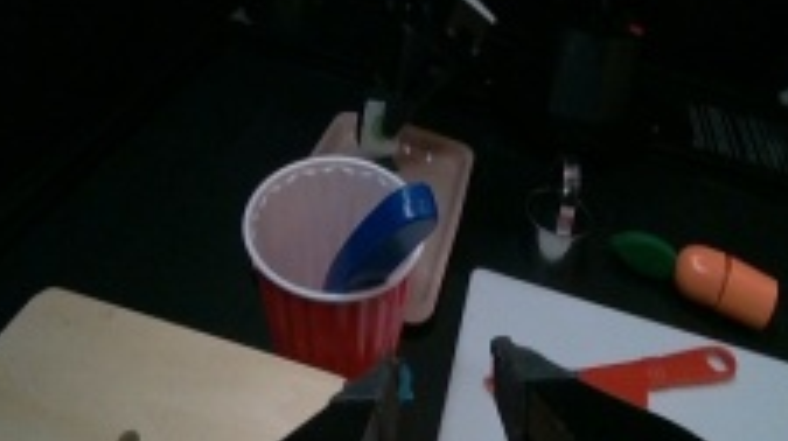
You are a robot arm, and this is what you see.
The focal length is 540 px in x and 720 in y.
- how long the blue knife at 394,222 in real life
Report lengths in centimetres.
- 6.3 cm
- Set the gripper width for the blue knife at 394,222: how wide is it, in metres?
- 0.022 m
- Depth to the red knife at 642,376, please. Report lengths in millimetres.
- 363 mm
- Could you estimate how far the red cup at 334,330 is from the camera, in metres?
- 0.257 m
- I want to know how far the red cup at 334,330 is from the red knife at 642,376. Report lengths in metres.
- 0.217 m
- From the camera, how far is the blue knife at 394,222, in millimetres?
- 214 mm
